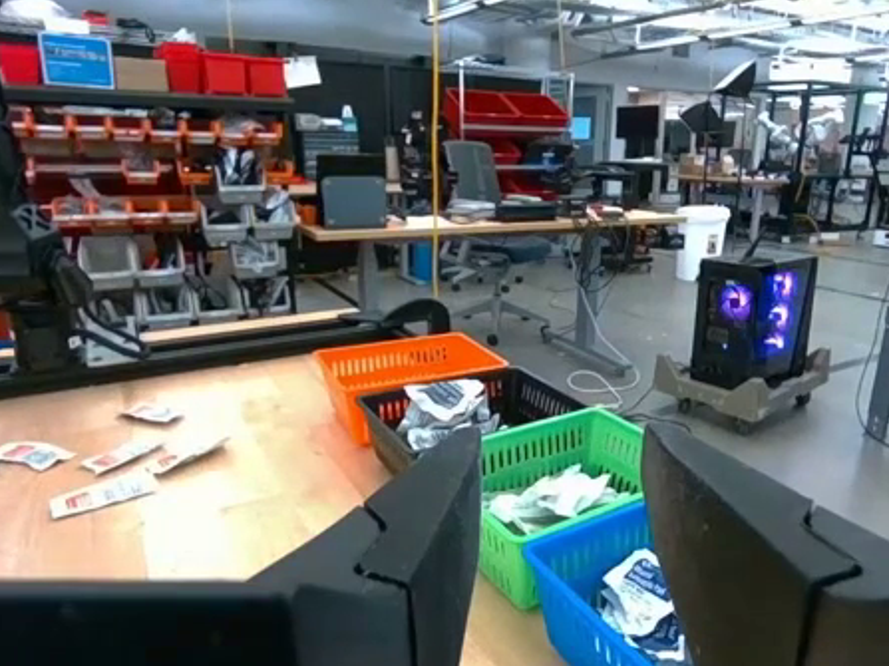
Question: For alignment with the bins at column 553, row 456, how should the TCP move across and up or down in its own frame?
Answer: 2.9 centimeters to the right; 18.7 centimeters down

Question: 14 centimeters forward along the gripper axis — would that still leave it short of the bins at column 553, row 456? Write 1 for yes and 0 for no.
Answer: 1

